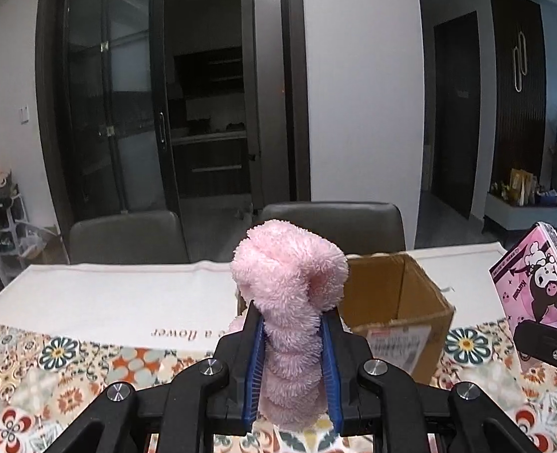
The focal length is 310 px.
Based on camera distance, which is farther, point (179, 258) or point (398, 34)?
point (398, 34)

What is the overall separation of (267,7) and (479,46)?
6.714ft

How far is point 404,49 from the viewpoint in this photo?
121.9cm

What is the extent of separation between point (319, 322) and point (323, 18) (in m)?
1.49

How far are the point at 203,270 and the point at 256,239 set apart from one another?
62.1 centimetres

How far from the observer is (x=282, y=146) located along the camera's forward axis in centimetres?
156.7

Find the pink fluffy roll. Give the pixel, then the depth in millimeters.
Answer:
[288,292], 101 millimeters

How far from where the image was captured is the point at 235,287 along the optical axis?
633mm

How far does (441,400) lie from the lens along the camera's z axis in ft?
0.20

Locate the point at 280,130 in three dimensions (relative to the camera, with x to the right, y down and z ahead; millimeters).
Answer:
(10, -494, 1536)

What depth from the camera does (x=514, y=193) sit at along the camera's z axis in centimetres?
194.5

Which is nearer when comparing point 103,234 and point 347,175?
point 103,234

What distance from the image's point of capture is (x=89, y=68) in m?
1.35

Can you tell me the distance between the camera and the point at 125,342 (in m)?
0.48

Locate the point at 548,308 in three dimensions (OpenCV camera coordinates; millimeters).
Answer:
(140, 42, 109)

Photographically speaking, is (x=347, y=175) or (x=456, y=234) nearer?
(x=347, y=175)

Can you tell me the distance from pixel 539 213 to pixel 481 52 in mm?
1514

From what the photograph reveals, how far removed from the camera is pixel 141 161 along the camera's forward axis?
1.59 metres
